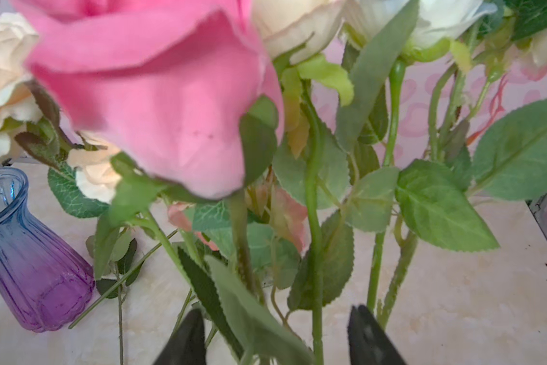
> Holding the gripper still, which way must the leaf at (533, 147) be shifted, right or left as the camera sees it, to end up at the gripper?
Left
> Suppose the leaf and a cup placed at the exact middle of the image trade positions. Which way does the leaf travel, right or left?
Left
